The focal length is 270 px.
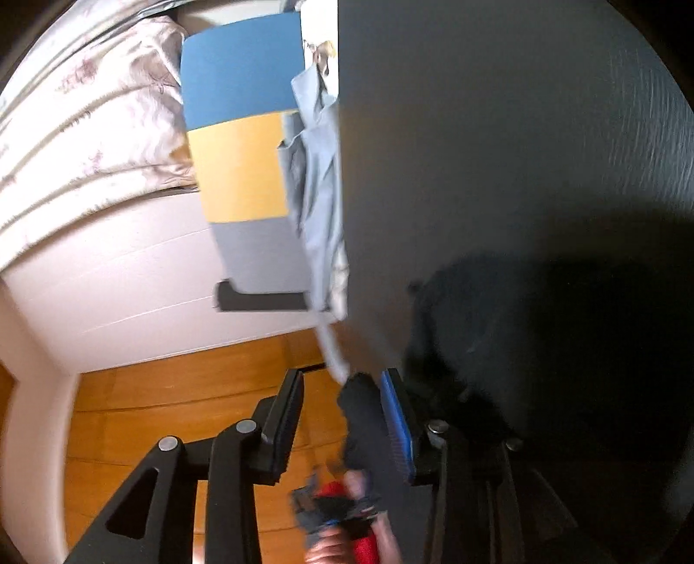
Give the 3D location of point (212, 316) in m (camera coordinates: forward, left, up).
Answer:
(1.493, 0.778, -0.070)

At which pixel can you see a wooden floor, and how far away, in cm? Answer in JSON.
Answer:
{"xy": [174, 391], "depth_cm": 135.7}

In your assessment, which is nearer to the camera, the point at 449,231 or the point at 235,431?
the point at 235,431

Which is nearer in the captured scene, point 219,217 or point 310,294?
point 219,217

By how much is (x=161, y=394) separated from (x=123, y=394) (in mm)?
363

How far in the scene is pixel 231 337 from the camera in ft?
5.398

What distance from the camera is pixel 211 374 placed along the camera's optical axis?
57.75 inches

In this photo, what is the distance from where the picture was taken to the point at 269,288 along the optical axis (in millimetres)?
1212

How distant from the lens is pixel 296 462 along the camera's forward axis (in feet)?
3.583

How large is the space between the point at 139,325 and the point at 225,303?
677 mm

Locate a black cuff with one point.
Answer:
(359, 411)

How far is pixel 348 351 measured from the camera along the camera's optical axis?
553 mm

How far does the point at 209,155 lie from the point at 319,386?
48.06 inches

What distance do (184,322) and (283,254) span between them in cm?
88.6

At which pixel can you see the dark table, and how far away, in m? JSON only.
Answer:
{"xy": [477, 130], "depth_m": 0.089}

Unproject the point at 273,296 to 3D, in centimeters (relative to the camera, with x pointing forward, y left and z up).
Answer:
(132.7, 34.5, 4.2)

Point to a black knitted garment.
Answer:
[499,347]

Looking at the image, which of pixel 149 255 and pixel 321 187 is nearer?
pixel 321 187

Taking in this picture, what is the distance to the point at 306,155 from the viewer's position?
2.302ft

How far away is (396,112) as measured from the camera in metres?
0.149

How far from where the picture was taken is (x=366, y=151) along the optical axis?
22.1 cm
